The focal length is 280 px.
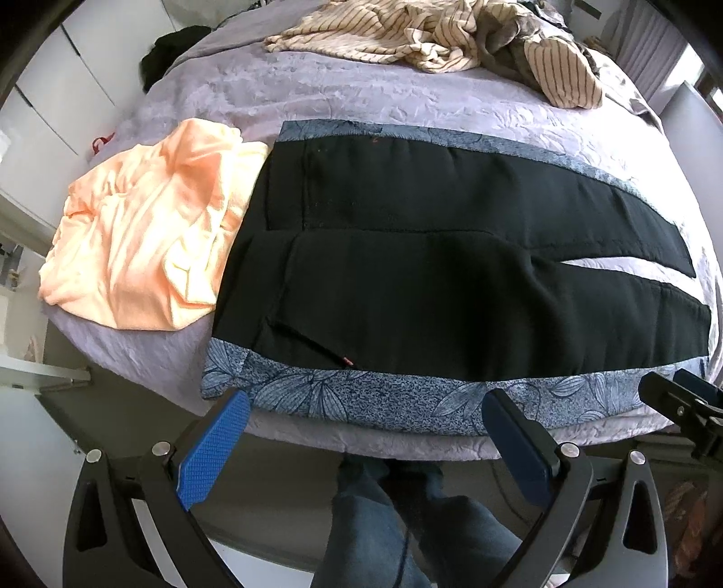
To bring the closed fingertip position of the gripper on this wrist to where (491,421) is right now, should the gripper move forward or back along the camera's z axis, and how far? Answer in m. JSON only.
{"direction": "back", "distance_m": 0.033}

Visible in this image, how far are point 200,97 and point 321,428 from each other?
2.180ft

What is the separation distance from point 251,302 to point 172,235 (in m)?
0.16

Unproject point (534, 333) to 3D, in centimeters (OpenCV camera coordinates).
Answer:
(15.2, 2.4, 21.4)

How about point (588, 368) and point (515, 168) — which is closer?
point (588, 368)

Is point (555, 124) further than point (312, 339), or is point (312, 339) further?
point (555, 124)

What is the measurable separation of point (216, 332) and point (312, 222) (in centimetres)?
14.8

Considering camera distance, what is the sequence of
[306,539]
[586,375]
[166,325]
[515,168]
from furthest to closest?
[306,539] → [515,168] → [166,325] → [586,375]

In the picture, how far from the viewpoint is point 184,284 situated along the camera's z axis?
24.7 centimetres

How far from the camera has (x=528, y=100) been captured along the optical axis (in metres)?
0.35

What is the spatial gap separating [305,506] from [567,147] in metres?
1.13

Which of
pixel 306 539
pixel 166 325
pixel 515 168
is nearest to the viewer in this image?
pixel 166 325

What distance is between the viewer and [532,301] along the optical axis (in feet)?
0.71

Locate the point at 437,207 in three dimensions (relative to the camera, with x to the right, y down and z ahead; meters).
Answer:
(0.079, -0.107, 0.282)

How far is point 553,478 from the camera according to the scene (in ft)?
0.18

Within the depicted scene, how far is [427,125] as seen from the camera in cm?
34.1

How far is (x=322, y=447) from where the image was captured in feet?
0.82

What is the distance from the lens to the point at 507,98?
0.35m

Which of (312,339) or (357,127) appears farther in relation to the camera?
(357,127)

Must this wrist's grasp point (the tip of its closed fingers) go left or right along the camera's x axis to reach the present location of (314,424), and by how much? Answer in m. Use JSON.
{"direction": "left", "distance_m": 0.046}

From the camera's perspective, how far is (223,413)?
8.6cm

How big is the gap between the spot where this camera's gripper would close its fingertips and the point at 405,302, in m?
0.13

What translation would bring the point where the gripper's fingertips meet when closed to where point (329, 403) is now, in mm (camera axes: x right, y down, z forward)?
(-29, 45, 86)

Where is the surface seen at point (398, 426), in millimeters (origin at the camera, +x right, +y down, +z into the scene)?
(29, 102, 219)

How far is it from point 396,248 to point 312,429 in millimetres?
190

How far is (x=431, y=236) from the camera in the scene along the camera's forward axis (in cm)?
26.1

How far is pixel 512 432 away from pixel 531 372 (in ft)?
0.55
